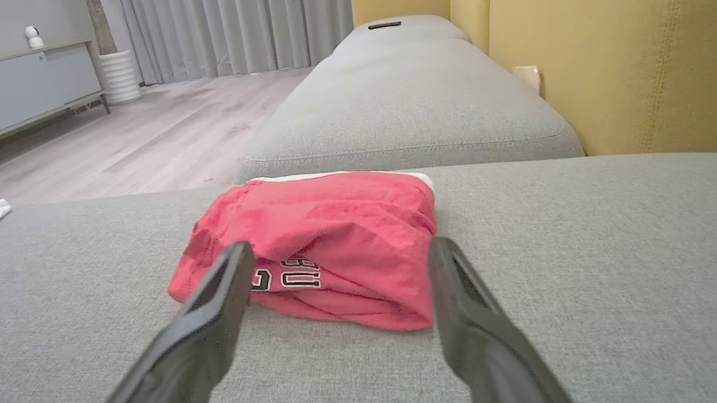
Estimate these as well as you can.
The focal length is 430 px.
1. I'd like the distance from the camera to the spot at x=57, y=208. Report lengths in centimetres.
50.2 centimetres
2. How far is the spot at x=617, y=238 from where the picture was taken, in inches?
12.1 inches
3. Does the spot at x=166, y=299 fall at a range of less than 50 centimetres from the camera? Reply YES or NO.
YES
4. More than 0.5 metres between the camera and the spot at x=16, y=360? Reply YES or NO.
NO
